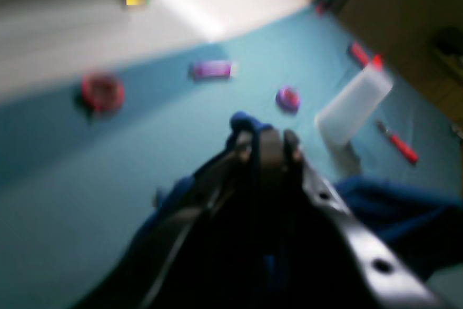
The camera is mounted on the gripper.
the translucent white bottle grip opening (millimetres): 70
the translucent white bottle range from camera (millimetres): 545
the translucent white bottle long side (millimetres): 162
